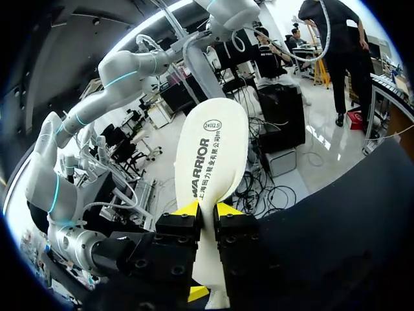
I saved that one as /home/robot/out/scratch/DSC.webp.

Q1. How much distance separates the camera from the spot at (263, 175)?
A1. 105.9 cm

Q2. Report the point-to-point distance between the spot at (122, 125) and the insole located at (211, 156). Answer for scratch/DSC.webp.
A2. 570.3 cm

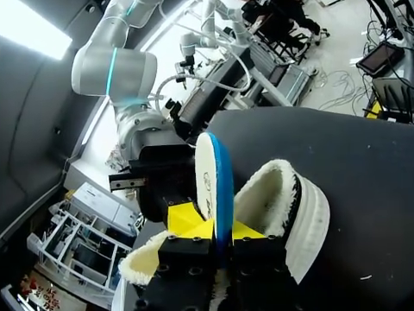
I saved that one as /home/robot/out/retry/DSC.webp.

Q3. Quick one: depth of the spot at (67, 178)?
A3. 382.5 cm

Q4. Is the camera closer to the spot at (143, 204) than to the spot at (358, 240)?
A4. nope

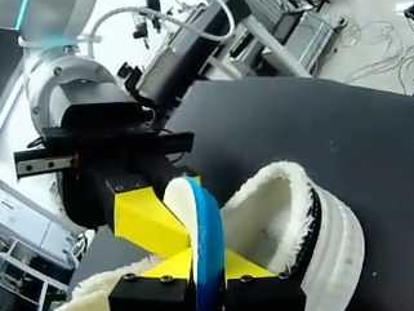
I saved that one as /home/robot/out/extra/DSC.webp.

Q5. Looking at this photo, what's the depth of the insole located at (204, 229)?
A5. 10.7 cm

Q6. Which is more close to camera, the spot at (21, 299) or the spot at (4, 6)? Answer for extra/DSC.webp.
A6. the spot at (4, 6)

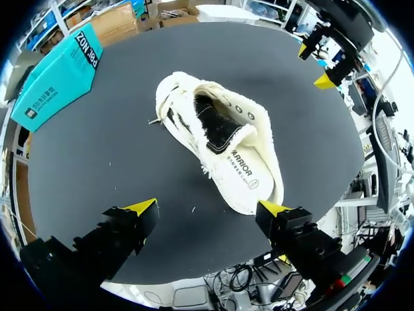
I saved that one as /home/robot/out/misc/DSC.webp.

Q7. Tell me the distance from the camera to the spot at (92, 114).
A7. 23.1 cm

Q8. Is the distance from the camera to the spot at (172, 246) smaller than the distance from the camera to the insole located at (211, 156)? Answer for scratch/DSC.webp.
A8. yep

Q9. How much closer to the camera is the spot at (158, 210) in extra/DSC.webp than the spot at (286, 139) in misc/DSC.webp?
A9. 11.9 cm

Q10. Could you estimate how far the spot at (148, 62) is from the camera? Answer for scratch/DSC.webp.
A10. 43.4 cm

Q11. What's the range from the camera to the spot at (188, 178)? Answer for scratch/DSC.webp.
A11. 12.7 cm

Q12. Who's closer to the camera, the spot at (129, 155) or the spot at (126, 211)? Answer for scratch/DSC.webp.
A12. the spot at (126, 211)

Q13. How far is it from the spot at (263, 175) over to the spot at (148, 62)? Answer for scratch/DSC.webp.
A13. 109.0 cm

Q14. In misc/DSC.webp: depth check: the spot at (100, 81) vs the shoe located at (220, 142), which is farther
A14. the spot at (100, 81)

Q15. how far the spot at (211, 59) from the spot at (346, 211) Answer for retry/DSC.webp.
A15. 405.9 cm

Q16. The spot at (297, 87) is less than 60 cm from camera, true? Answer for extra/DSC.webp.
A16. yep

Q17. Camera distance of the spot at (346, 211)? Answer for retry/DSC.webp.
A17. 10.5 cm

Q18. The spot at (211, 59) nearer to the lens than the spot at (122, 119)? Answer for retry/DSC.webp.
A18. nope

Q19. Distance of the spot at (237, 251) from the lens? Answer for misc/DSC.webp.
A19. 18.9 cm

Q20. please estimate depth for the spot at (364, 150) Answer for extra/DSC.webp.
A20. 15.5 cm

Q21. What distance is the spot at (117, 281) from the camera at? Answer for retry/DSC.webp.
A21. 221.8 cm

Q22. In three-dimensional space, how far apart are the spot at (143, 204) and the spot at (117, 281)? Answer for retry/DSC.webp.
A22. 318.1 cm

